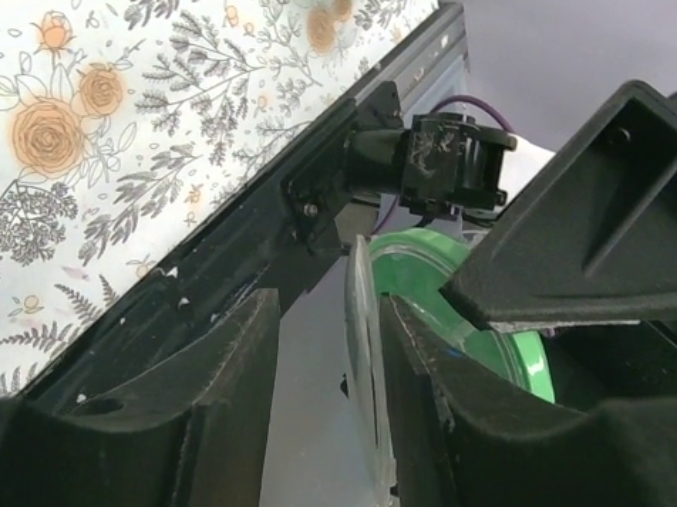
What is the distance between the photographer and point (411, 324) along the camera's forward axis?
11.6 cm

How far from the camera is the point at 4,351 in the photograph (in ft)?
0.973

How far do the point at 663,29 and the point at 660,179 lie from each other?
0.560 meters

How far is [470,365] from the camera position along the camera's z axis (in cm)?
9.5

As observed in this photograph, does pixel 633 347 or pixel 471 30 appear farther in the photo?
pixel 471 30

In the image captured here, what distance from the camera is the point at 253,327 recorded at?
4.60 inches

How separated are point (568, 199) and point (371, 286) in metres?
0.057

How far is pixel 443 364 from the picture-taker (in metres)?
0.094

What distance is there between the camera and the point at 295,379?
538mm

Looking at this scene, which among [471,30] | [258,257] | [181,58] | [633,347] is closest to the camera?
[633,347]

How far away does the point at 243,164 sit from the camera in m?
0.424

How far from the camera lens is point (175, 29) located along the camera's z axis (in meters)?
0.349

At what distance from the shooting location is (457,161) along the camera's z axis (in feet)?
1.444

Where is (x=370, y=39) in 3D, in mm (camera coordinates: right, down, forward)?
(31, -210, 538)

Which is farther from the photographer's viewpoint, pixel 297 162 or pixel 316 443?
pixel 316 443

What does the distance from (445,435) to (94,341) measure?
322mm

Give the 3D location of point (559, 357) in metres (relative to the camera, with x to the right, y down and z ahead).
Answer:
(0.089, 0.042, 0.226)

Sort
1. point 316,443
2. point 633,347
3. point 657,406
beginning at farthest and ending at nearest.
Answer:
point 316,443 > point 633,347 > point 657,406

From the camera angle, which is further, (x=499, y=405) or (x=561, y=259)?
(x=561, y=259)

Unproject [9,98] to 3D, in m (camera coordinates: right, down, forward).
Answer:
(-0.166, -0.078, 0.274)

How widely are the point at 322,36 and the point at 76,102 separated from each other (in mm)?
239

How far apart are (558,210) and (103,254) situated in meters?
0.278

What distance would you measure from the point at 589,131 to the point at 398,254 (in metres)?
0.060
